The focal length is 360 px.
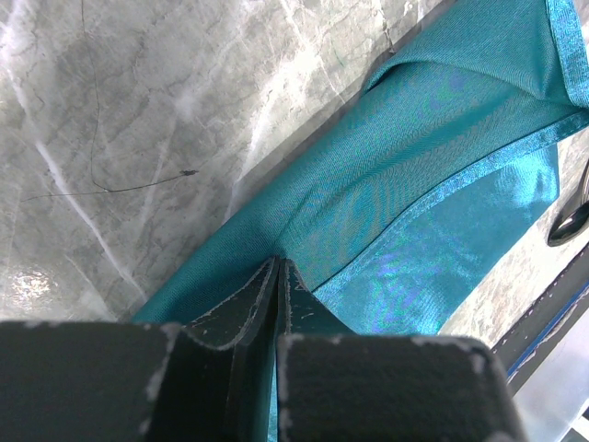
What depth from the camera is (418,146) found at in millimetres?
159

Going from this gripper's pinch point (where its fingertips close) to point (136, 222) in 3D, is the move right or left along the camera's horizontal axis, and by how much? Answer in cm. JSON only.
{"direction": "left", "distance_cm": 4.6}

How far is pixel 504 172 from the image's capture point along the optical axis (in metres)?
0.196

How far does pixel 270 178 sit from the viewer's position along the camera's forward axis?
13.8 centimetres

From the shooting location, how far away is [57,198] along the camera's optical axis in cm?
10.4

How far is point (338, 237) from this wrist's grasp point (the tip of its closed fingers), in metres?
0.030

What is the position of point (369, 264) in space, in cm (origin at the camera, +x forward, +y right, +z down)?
(17.7, 3.7, 2.0)

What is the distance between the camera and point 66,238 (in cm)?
10.9

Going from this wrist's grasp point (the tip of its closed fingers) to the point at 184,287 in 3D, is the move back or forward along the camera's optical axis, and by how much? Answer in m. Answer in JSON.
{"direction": "back", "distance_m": 0.019}

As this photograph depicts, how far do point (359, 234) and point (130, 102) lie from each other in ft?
0.349

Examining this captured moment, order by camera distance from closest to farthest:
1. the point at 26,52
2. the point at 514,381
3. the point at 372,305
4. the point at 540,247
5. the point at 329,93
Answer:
the point at 26,52 < the point at 329,93 < the point at 372,305 < the point at 540,247 < the point at 514,381

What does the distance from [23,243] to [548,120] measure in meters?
0.237

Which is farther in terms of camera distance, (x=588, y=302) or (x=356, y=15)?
(x=588, y=302)

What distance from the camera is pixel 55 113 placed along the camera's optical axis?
9.6 cm

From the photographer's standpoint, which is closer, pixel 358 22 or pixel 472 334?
pixel 358 22

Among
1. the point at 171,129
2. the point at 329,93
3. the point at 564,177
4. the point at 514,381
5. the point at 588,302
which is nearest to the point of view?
the point at 171,129

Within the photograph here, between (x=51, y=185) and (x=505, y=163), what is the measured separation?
0.196 meters

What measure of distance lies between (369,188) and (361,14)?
0.067 m

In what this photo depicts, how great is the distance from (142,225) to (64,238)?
23 millimetres

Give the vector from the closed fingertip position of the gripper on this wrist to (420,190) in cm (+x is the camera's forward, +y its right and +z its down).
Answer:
(1.8, 6.5, -3.3)

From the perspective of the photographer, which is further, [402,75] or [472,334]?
[472,334]

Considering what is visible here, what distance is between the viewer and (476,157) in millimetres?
173

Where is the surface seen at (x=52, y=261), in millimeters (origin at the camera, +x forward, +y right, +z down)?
(110, -74, 12)

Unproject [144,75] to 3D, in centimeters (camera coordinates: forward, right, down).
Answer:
(10.4, -4.3, -4.3)

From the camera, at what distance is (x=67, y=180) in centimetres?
10.4

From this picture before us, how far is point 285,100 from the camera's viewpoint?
129 mm

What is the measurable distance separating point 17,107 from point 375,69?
0.121 meters
